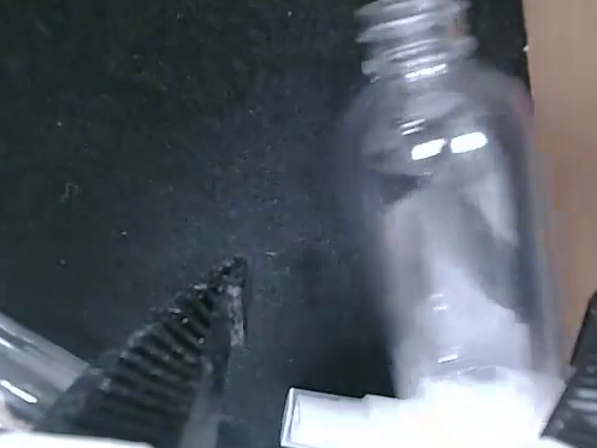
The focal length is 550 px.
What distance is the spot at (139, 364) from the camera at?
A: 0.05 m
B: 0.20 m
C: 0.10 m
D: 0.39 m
C
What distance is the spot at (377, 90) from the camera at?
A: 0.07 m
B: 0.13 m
B
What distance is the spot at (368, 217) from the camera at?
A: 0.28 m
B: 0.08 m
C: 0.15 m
C
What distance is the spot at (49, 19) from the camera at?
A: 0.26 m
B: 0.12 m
B
